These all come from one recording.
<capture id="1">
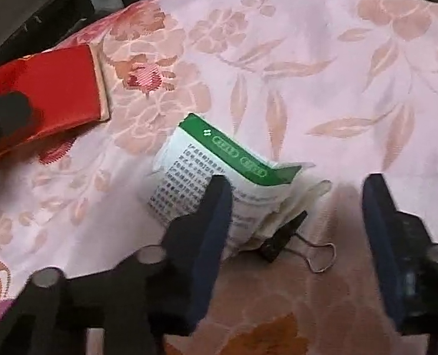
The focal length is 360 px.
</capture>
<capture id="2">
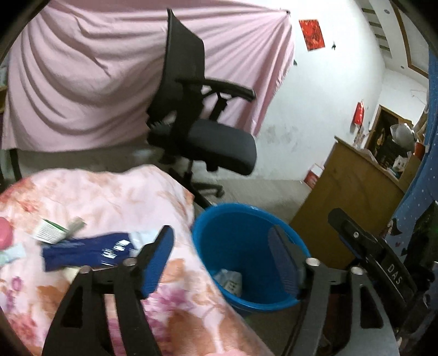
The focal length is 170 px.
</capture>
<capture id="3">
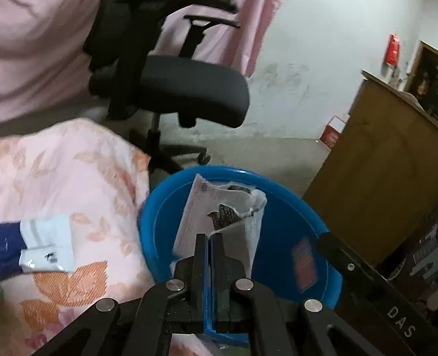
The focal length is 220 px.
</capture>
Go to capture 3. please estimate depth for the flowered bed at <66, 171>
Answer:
0.164 meters.
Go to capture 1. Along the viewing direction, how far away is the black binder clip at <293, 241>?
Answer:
0.130 meters.
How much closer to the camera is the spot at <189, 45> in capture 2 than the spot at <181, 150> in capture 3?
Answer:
0.469 meters.
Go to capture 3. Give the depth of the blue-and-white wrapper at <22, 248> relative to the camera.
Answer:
0.095 meters.
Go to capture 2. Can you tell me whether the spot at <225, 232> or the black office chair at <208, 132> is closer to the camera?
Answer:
The spot at <225, 232>.
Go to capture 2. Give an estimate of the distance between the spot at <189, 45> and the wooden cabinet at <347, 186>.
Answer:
0.912 meters.
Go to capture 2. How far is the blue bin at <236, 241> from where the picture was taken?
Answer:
0.445 meters.
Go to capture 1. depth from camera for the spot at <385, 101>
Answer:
0.141 meters.
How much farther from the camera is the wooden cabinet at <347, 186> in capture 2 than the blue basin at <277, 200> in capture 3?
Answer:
0.193 meters.
